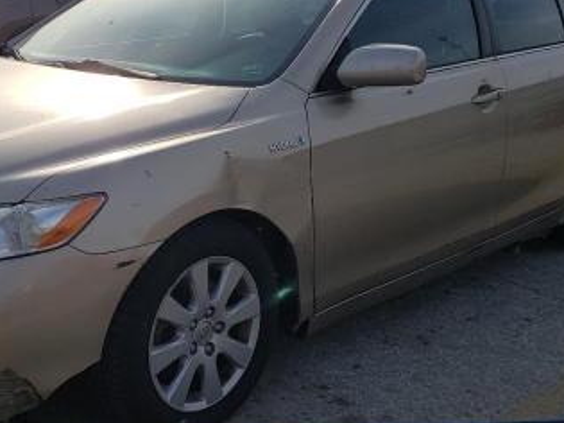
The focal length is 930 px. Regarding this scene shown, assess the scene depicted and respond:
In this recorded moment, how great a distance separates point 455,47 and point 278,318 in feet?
4.94

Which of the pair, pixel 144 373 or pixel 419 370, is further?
pixel 419 370

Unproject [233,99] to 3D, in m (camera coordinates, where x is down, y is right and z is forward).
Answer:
(-0.38, -0.16, 3.15)

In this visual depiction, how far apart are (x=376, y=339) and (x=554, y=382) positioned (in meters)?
0.72

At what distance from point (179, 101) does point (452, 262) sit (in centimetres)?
159

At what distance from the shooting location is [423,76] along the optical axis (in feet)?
11.2

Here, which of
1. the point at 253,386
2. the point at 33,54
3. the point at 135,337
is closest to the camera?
the point at 135,337

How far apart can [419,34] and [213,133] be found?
1330mm

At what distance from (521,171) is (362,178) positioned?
4.11 feet

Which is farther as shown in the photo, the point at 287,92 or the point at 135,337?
the point at 287,92

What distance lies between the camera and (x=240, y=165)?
2993mm

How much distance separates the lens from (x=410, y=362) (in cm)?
375

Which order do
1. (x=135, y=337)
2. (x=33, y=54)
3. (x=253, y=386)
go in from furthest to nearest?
(x=33, y=54) → (x=253, y=386) → (x=135, y=337)

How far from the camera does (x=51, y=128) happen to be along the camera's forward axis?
9.33 ft

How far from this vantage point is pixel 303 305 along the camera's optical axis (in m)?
3.34

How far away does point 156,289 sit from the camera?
9.03 ft

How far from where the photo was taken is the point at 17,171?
102 inches

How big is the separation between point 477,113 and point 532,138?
0.53 m

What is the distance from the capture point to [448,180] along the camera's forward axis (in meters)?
3.90

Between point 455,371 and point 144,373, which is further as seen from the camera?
point 455,371

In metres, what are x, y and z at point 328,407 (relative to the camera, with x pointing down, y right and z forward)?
(0.69, 0.16, 3.34)

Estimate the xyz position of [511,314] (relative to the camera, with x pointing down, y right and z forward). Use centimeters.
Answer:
(46, 103, 433)

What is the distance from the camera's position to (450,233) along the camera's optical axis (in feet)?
13.2
